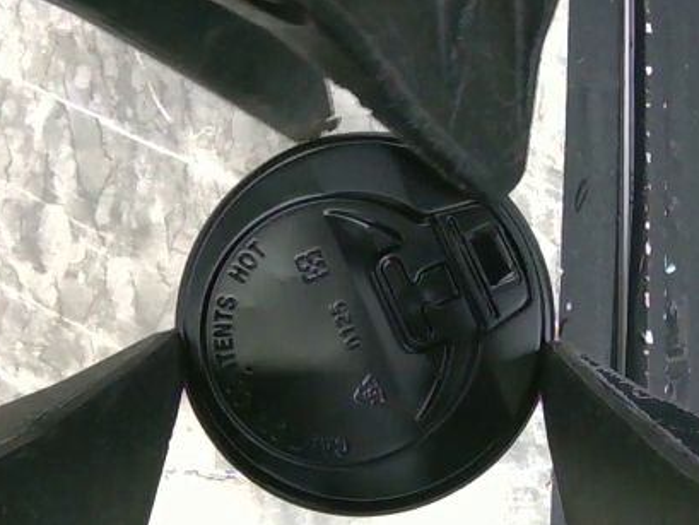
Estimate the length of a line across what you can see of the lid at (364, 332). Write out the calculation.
Physical span ≈ 8.2 cm
Edge pixels: (197, 242), (527, 420)
Span in the image = √((527 − 197)² + (420 − 242)²) = 375 px
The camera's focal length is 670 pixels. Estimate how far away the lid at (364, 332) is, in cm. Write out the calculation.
Distance = focal length × physical span / span in the image = 670 × 8.2 / 375 = 14.7 cm
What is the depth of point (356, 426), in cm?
14.4
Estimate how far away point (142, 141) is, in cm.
27.1
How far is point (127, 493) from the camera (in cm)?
12.0
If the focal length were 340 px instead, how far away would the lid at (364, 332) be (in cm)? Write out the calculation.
Distance = focal length × physical span / span in the image = 340 × 8.2 / 375 = 7.4 cm
